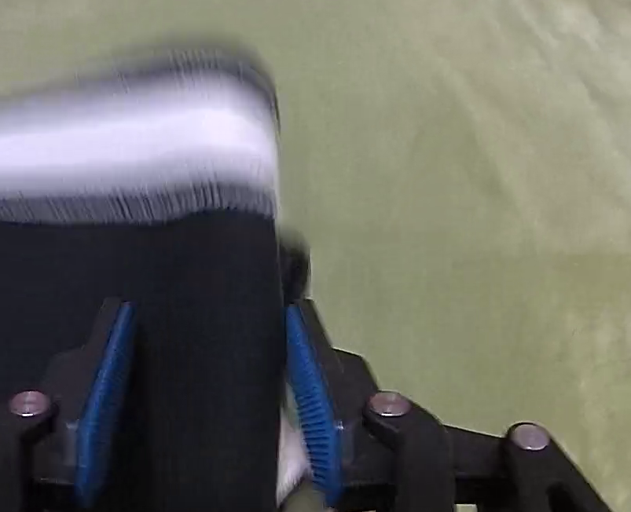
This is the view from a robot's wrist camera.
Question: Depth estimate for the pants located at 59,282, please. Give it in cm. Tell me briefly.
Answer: 14.6 cm from the camera.

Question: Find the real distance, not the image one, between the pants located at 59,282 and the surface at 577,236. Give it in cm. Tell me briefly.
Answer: About 25.0 cm apart.

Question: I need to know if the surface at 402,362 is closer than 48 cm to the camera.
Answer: yep

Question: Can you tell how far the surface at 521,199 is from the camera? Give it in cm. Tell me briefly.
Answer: Looks like 25.6 cm.

